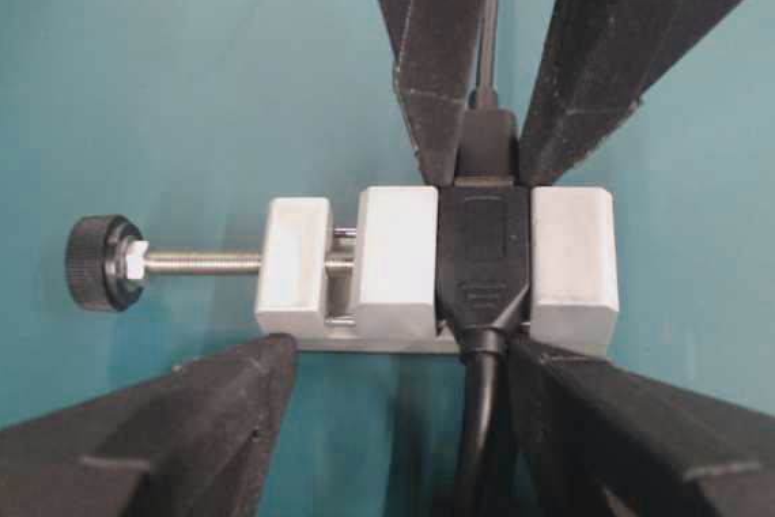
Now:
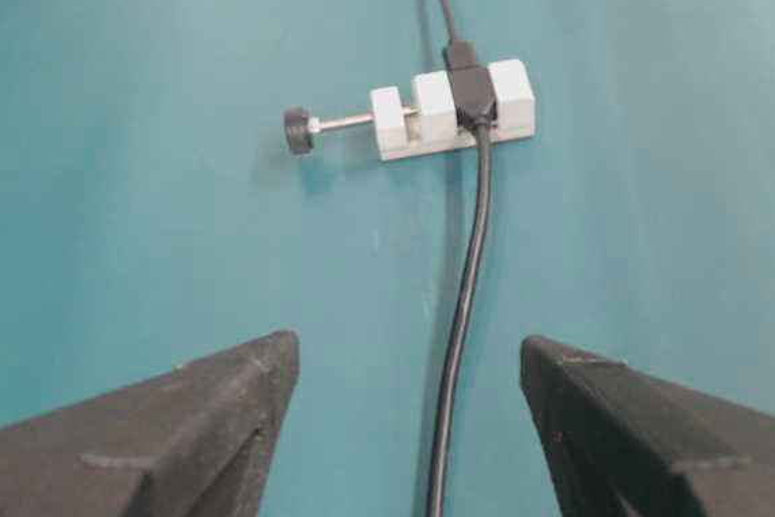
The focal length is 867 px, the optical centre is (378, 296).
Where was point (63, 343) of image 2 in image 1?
out of view
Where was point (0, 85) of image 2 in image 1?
out of view
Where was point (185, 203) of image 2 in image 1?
hidden
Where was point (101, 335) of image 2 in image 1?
out of view
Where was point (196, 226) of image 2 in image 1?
out of view
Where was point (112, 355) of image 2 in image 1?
out of view
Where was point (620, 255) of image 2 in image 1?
out of view
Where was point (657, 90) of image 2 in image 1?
out of view
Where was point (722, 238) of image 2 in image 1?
out of view
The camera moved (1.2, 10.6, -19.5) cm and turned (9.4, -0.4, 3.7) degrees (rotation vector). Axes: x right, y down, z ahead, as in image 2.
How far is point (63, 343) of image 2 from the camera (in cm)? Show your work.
Match in image 1: out of view, so can't triangulate
Depth ≈ 32.1 cm
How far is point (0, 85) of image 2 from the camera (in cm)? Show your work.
Match in image 1: out of view, so can't triangulate
Depth ≈ 41.1 cm
